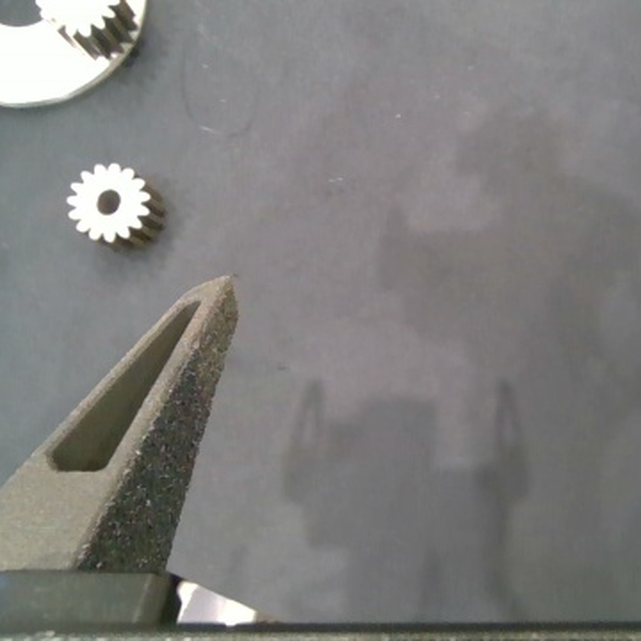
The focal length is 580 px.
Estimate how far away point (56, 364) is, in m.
0.319
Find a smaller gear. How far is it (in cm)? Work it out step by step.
Pixel: (114, 202)
Opposite edges: (116, 164), (116, 244)
Span in pixels = 244 - 164 = 80 px
Physical span ≈ 4.3 cm
Distance = focal length × physical span / span in pixels = 580 × 4.3 / 80 = 31.2 cm
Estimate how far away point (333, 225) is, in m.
0.331
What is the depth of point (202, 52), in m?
0.339
